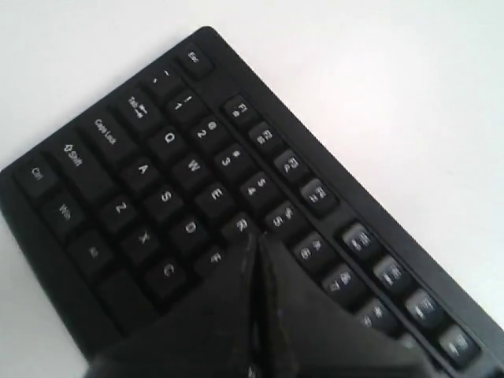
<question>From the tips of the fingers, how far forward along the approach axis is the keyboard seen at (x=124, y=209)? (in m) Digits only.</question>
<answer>0.061</answer>
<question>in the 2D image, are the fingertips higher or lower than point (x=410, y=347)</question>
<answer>higher</answer>
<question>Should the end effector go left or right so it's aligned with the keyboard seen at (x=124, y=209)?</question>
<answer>left</answer>
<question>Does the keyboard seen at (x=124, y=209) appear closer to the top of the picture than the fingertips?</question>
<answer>yes</answer>
